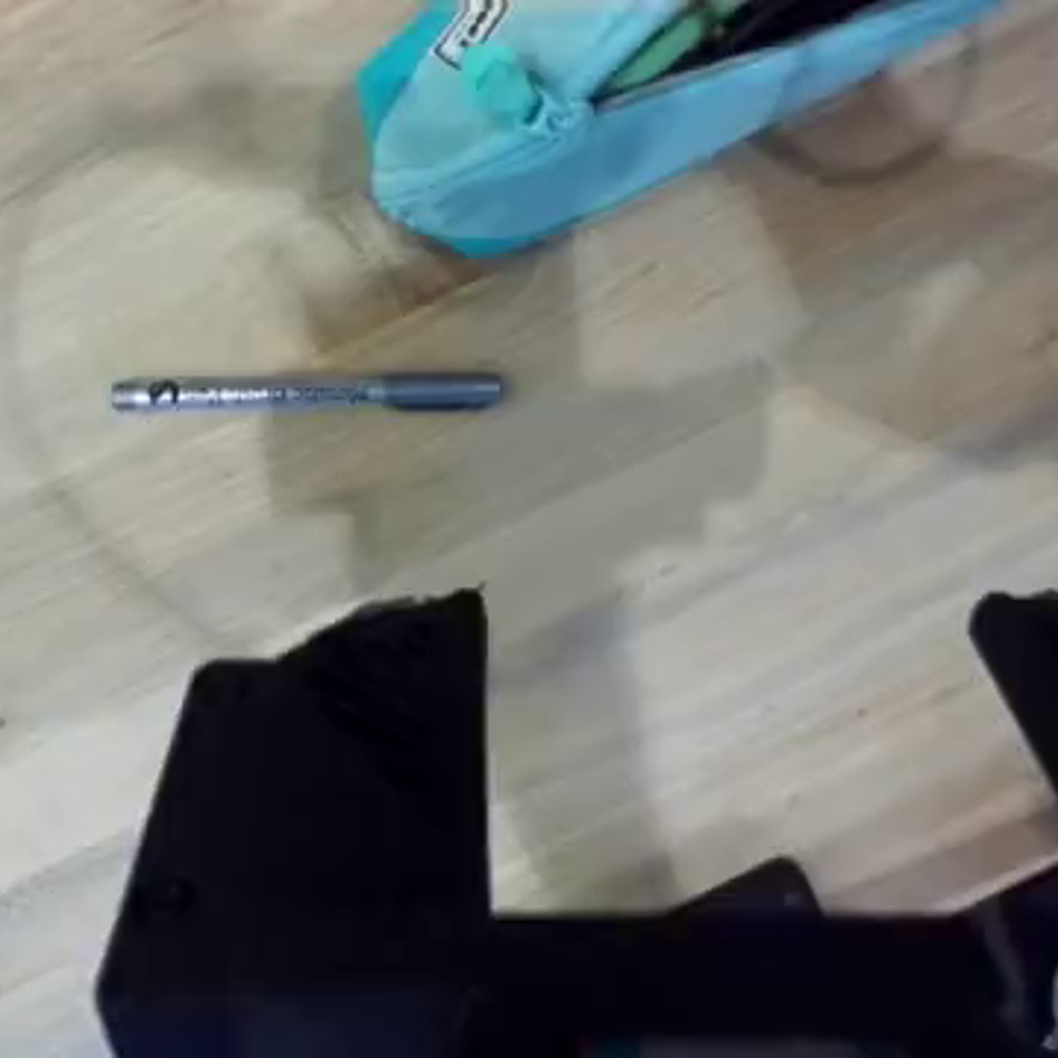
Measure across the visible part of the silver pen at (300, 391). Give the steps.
Actual span ~ 14.4 cm
Endpoints: (113, 393), (506, 390)
Span in the image = sqrt((506 - 113)**2 + (393 - 390)**2) = 393 px
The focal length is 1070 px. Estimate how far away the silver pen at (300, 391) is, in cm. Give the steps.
Distance = focal length * actual span / span in the image = 1070 * 14.4 / 393 = 39.2 cm
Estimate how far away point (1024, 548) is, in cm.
46.1
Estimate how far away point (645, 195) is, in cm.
40.1
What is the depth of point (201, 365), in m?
0.40
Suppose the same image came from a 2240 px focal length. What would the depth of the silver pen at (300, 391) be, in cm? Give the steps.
Distance = focal length * actual span / span in the image = 2240 * 14.4 / 393 = 82.1 cm
